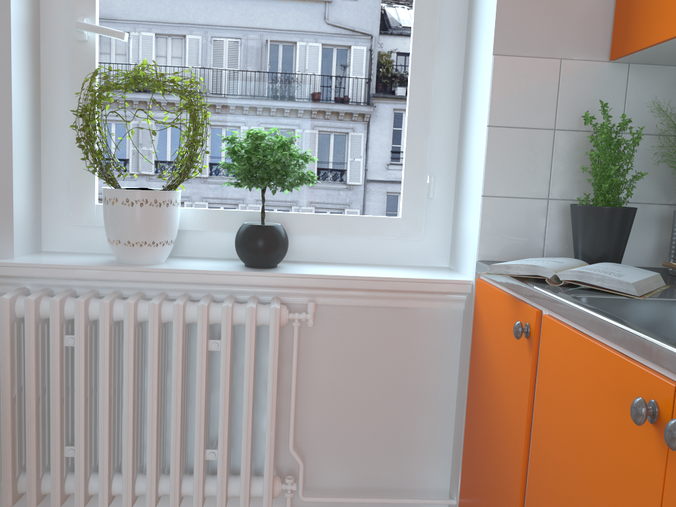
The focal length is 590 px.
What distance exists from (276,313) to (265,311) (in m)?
0.05

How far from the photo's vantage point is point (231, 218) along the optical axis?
1.81 meters

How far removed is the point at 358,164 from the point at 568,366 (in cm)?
95

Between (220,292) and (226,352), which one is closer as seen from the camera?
(226,352)

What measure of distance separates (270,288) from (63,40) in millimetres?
968

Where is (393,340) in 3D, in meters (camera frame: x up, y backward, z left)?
(-0.27, -1.71, -0.21)

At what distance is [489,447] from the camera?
1.45 metres

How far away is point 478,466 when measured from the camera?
153cm

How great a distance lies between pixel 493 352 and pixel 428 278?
0.94 ft

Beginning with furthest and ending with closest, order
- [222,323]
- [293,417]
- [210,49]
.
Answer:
[210,49]
[293,417]
[222,323]

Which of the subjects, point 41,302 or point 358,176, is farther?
point 358,176

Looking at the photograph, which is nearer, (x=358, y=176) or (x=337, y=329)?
(x=337, y=329)

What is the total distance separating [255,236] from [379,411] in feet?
2.10

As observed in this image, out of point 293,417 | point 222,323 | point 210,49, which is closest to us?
point 222,323

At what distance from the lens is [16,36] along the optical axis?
1596mm

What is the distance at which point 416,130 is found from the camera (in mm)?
1802

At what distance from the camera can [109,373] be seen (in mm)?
1558

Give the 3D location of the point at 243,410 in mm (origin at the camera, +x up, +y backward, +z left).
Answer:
(-440, -1578, 206)

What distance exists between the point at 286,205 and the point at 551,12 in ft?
2.98

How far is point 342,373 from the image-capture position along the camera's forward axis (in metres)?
1.72

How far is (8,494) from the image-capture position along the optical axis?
157cm

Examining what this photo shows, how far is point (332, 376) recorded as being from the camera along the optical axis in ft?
5.64

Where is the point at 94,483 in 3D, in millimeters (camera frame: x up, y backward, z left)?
(-656, -1621, 627)
